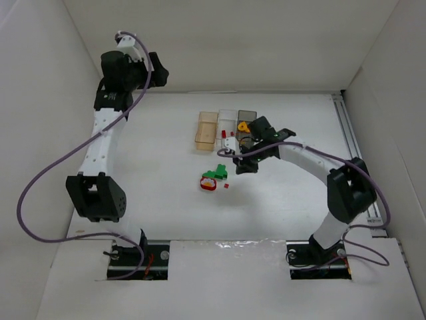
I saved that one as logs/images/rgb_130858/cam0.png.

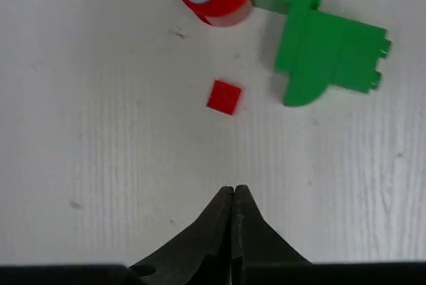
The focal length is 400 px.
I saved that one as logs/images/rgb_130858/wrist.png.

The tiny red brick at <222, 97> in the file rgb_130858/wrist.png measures 0.6 in across.
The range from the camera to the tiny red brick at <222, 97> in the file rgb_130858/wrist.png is 8.7 in.
